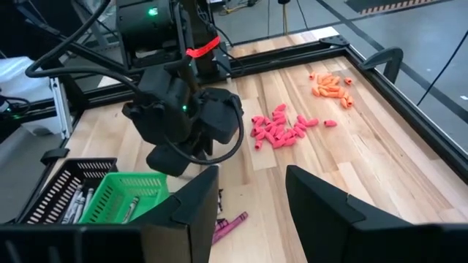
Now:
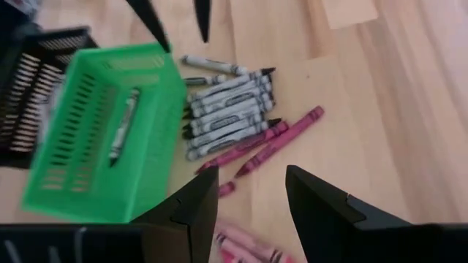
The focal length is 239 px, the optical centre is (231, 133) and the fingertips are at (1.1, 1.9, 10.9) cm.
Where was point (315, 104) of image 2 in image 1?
[243, 210]
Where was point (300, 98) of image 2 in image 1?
[235, 206]
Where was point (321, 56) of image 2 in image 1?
[248, 183]
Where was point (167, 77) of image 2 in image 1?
[162, 192]
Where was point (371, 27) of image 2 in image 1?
[273, 170]
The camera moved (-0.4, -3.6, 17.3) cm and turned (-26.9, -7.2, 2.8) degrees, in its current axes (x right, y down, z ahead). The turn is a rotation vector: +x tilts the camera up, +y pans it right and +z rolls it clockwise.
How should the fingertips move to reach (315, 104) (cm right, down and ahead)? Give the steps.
Match in image 1: (243, 210)
Lens distortion: small
Without the rotation = (243, 210) rotated by (26.9, 7.2, -2.8) degrees = (274, 94)
Shift in x = 274 - 315 = -41 px
Pixels from centre = 274 - 231 = 43 px
Depth = (focal length * move right - pixels from centre * move ahead) / shift = (239 * (-0.4) - 43 * 17.3) / (-41) = (-95.6 - 743.9) / (-41) = -839.5 / (-41) = 20.5 cm
Right of the camera = (x - centre x) * depth / focal length = (315 - 231) * 20.5 / 239 = 7.2 cm
Down from the camera = (y - centre y) * depth / focal length = (104 - 133) * 20.5 / 239 = -2.5 cm
From the fingertips = (right, down, depth) - fingertips = (7.2, -2.5, 20.5) - (1.1, 1.9, 10.9) = (6.1, -4.4, 9.6) cm
If I closed now, would that point be between the fingertips? no
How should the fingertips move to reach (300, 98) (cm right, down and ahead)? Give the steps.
Match in image 1: (235, 206)
Lens distortion: small
Without the rotation = (235, 206) rotated by (26.9, 7.2, -2.8) degrees = (266, 90)
Shift in x = 266 - 300 = -34 px
Pixels from centre = 266 - 231 = 35 px
Depth = (focal length * move right - pixels from centre * move ahead) / shift = (239 * (-0.4) - 35 * 17.3) / (-34) = (-95.6 - 605.5) / (-34) = -701.1 / (-34) = 20.6 cm
Right of the camera = (x - centre x) * depth / focal length = (300 - 231) * 20.6 / 239 = 5.9 cm
Down from the camera = (y - centre y) * depth / focal length = (98 - 133) * 20.6 / 239 = -3.0 cm
From the fingertips = (right, down, depth) - fingertips = (5.9, -3.0, 20.6) - (1.1, 1.9, 10.9) = (4.8, -4.9, 9.7) cm
If I closed now, would that point be between the fingertips? no
